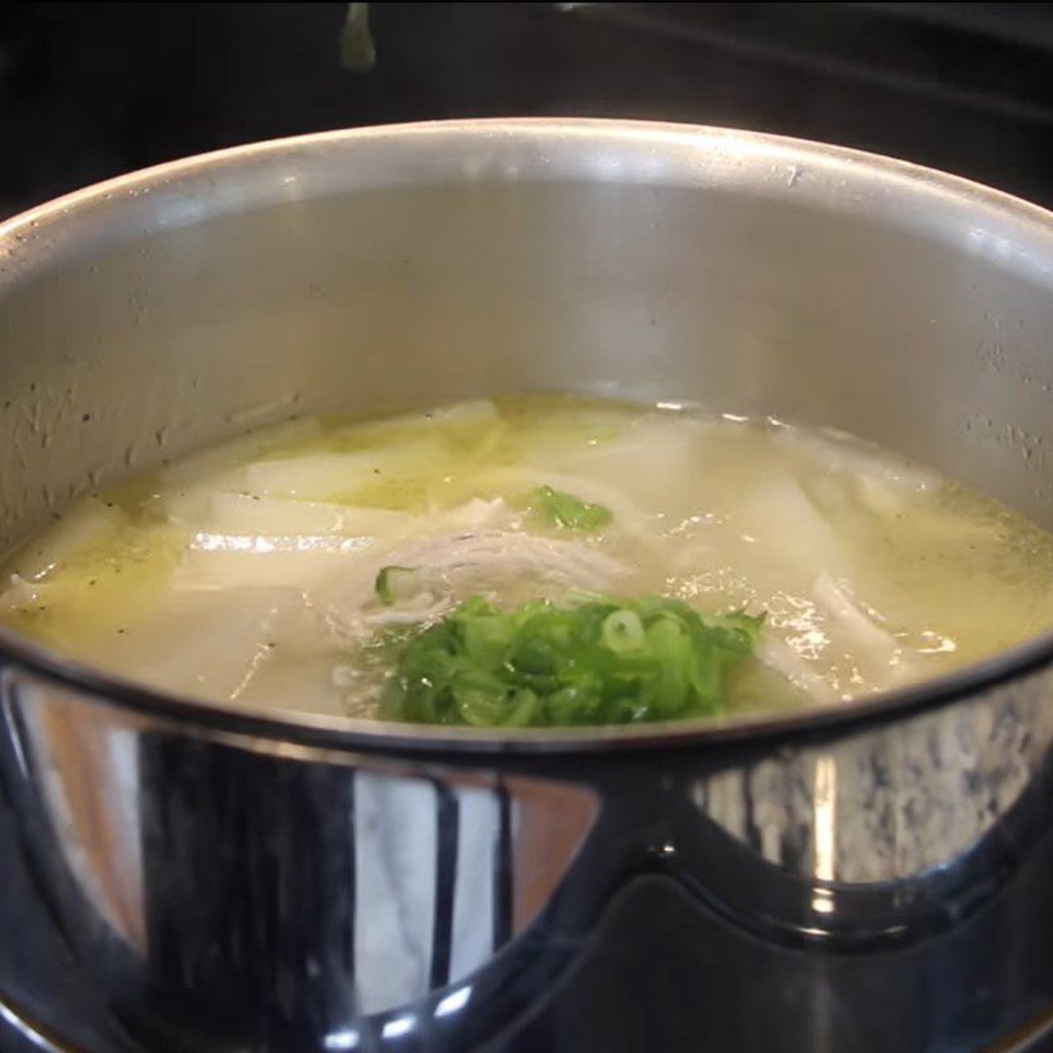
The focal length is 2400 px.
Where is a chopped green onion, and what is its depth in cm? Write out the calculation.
Location: (569, 665)
Edges: (392, 678), (753, 649)
Apparent size = √((753 − 392)² + (678 − 649)²) = 362 px
True size ≈ 6.0 cm
Depth = focal length × true size / apparent size = 2400 × 6.0 / 362 = 39.8 cm
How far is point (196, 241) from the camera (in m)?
0.483
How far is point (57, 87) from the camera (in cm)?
60.6
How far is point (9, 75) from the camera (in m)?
0.588
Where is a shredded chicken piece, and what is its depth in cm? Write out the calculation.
Location: (466, 578)
Edges: (329, 604), (619, 562)
Apparent size = √((619 − 329)² + (604 − 562)²) = 293 px
True size ≈ 5.6 cm
Depth = focal length × true size / apparent size = 2400 × 5.6 / 293 = 45.9 cm
